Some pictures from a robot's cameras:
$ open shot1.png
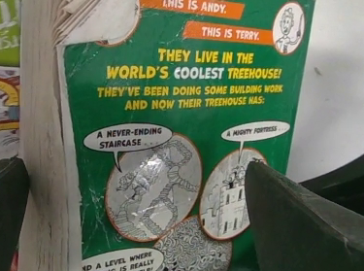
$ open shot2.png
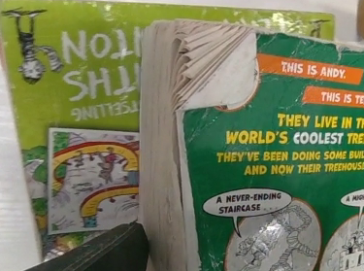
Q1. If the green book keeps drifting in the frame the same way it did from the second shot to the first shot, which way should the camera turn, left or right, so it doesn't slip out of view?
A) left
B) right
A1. A) left

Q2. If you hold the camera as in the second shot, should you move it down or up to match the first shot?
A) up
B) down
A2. B) down

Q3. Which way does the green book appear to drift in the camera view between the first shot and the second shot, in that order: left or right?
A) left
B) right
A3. B) right

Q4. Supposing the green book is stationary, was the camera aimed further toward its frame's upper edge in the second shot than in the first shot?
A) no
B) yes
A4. B) yes

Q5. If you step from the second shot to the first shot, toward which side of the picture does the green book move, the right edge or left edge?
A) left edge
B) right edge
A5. A) left edge

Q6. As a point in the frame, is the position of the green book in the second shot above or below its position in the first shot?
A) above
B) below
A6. B) below

